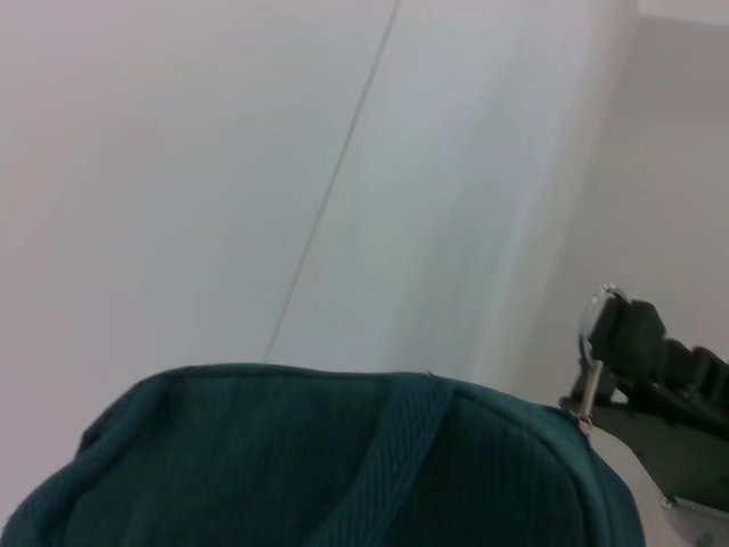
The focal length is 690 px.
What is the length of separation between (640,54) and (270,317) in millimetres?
1291

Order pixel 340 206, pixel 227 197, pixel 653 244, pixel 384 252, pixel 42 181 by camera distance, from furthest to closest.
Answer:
pixel 653 244
pixel 384 252
pixel 340 206
pixel 227 197
pixel 42 181

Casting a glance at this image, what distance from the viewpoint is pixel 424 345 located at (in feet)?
3.379

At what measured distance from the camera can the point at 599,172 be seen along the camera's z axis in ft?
5.146

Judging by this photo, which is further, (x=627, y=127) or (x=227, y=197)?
(x=627, y=127)

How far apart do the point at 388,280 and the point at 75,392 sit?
45.2cm

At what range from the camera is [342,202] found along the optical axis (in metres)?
0.712

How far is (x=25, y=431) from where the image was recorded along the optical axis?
457 mm

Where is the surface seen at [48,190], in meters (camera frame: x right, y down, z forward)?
(-0.185, -0.052, 0.419)

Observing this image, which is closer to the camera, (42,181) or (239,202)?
(42,181)

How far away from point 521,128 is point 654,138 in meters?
0.611

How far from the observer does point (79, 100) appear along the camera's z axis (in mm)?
419

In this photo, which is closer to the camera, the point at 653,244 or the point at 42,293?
the point at 42,293

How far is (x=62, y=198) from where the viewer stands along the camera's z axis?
0.429m

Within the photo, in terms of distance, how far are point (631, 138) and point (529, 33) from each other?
2.192 feet

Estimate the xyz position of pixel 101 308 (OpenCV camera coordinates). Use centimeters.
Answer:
(-17.6, 2.2, 48.1)

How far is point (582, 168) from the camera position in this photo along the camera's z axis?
1526mm

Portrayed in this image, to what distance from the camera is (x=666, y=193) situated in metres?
1.536

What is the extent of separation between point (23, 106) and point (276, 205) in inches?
10.05

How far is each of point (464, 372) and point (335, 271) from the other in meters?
0.563

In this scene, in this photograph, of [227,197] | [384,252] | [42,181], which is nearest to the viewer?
[42,181]

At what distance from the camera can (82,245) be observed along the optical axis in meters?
0.452

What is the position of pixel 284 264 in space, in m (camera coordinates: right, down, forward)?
(-0.070, -0.011, 0.655)
